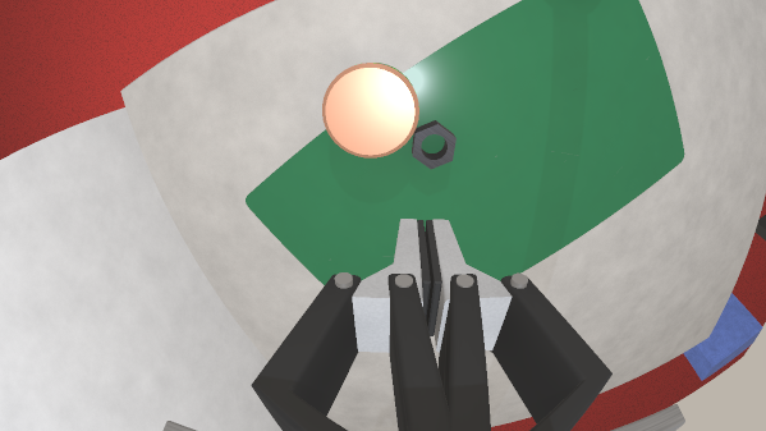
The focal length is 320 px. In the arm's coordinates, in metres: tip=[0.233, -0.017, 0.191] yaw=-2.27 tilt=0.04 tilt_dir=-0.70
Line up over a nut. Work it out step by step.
Nut: at (439, 155)
Spot straight below the gripper: (409, 134)
Error right in the image ≈ 0.030 m
Error up in the image ≈ -0.025 m
Image right, in the arm's axes = (cos(yaw), sin(yaw)) = (cos(-2.27), sin(-2.27)) = (-0.644, -0.765)
Image up, in the arm's axes = (-sin(yaw), cos(yaw)) = (0.765, -0.644)
Move = error right × image right + error up × image up = 0.030 × (-0.644, -0.765) + (-0.025) × (0.765, -0.644) = (-0.038, -0.007) m
Target = tip + move = (0.233, -0.017) + (-0.038, -0.007) = (0.195, -0.024) m
Length of the move = √((-0.038)² + (-0.007)²) = 0.039 m
Lined up already (within 0.02 m)? 0.039 ≥ 0.02, so no
